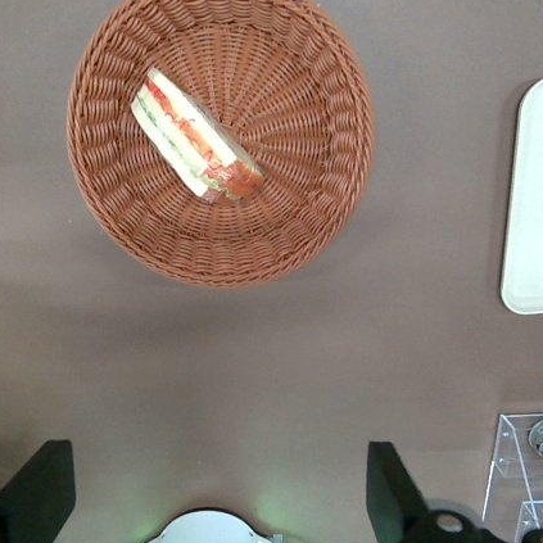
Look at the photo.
Q: Counting pixel columns from the left edge, does the reddish-brown wicker basket at 105,206 come before the middle column?
A: Yes.
Q: Should the gripper head right in the camera's view if it wants to get sideways closer to the sandwich at 195,140?
A: No.
Q: If this image were projected onto a see-through screen, is the reddish-brown wicker basket at 105,206 on the right or left for viewers behind the screen?
A: Right.
